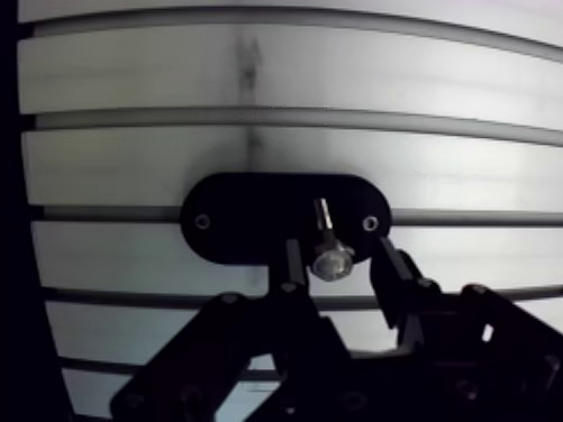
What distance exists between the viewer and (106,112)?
0.204 m

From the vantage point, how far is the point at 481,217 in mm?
232

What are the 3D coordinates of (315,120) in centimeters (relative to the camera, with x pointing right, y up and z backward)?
(1.7, 4.5, -21.1)

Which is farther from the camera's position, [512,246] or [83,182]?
[512,246]

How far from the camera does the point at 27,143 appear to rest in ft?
0.650

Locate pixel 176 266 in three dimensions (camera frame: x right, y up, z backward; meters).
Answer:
(-0.055, -0.029, -0.222)

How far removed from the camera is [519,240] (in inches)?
9.11

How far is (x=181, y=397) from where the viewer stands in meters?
0.091

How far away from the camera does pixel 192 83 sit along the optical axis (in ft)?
0.646

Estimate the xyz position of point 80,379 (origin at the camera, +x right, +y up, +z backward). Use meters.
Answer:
(-0.128, -0.109, -0.240)

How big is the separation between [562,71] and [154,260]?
0.841ft

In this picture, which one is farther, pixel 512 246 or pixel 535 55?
pixel 512 246

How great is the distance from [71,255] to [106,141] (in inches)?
2.65

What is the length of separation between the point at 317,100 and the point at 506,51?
110 millimetres

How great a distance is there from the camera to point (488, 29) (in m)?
0.196

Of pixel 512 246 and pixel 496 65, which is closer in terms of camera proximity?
pixel 496 65

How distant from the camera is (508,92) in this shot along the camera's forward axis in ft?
0.675

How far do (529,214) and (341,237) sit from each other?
0.126 meters

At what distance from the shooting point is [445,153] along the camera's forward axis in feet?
0.702

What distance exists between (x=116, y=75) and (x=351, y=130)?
0.390 ft

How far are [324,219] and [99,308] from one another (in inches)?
5.43
